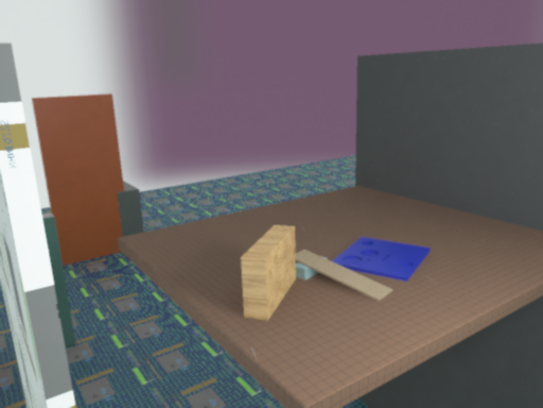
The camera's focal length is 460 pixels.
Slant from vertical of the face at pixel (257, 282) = 0°
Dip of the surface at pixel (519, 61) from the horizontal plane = 90°
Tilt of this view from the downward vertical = 74°
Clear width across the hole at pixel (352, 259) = 40mm
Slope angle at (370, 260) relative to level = 3°
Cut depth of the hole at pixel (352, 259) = 4mm
